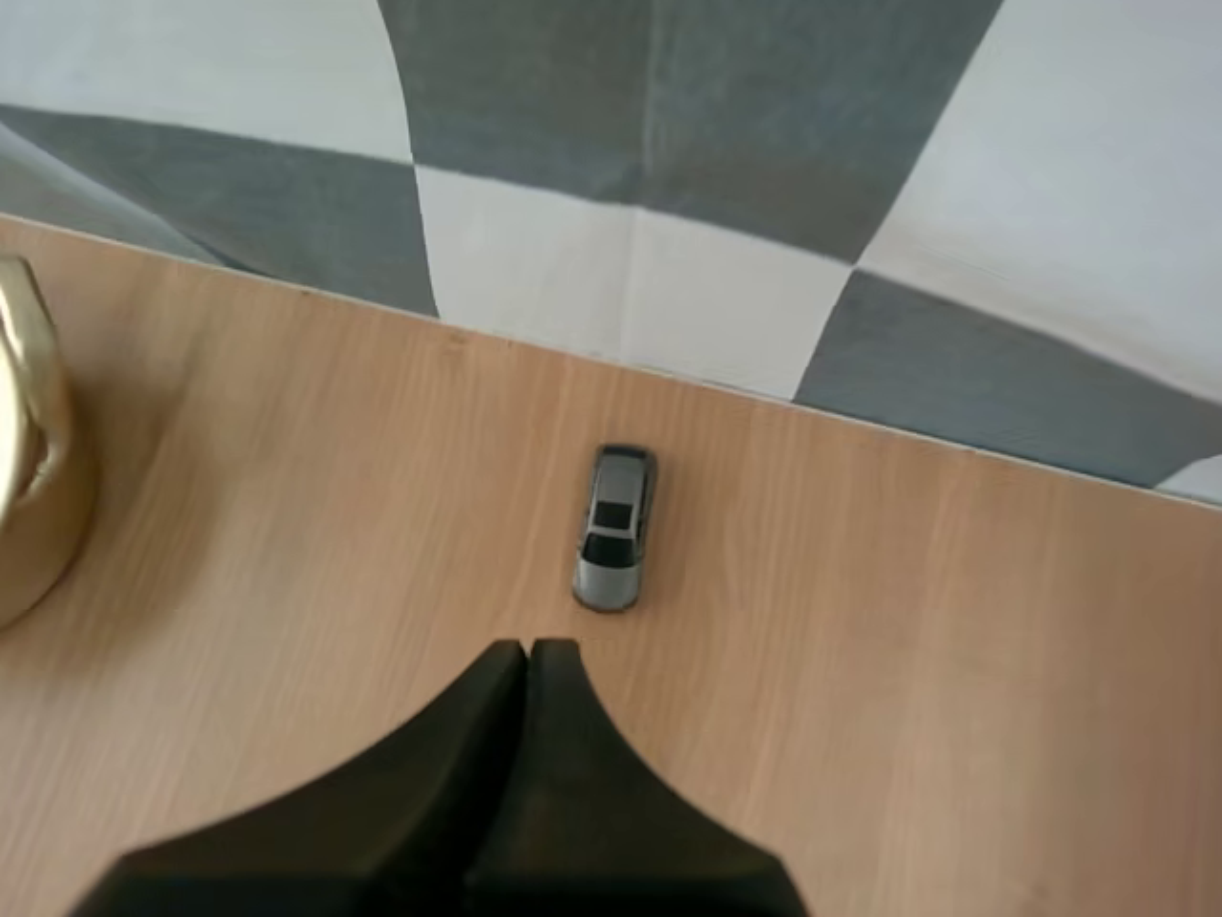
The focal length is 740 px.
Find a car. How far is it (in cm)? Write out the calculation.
Pixel: (625, 469)
Edges: (602, 609), (627, 445)
Size in the image = sqrt((627 - 602)^2 + (609 - 445)^2) = 166 px
True size ≈ 6.4 cm
Depth = focal length * true size / size in the image = 740 * 6.4 / 166 = 28.5 cm
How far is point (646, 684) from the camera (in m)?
0.290
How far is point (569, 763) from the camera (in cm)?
7.9
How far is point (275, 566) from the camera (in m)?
0.298
